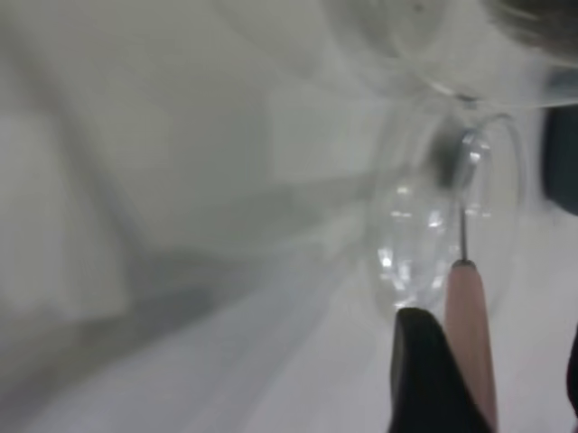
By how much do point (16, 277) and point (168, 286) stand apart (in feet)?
0.104

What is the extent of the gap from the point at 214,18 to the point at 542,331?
37.4cm

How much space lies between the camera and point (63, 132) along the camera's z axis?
9.3 cm

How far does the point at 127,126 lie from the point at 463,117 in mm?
164

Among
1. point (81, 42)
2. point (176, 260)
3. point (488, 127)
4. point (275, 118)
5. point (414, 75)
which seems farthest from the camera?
point (488, 127)

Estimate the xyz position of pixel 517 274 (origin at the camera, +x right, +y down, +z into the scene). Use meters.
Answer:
(0.132, 0.031, 0.333)

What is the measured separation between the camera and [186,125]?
0.114 meters

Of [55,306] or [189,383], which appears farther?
[189,383]

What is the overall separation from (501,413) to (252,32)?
1.019 feet

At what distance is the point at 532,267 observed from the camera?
14.15 inches

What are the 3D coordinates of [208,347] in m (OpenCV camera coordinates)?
(-0.020, 0.029, 0.127)

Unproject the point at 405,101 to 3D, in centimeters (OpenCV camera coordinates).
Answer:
(3.8, -4.1, 18.8)

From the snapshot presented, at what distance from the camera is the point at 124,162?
0.337ft

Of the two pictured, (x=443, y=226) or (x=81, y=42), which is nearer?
(x=81, y=42)

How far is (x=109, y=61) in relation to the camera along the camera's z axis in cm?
9.8

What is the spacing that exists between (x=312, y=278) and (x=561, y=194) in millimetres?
239

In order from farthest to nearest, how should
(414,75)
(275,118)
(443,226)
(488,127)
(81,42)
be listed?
(488,127) → (443,226) → (414,75) → (275,118) → (81,42)

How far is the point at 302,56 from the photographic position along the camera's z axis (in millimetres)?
142

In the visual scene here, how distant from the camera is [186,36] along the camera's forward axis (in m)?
0.111

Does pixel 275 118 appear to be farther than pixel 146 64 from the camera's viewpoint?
Yes

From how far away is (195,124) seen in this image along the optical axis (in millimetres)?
116

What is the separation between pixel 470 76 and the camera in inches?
9.06

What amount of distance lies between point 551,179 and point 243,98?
266 mm
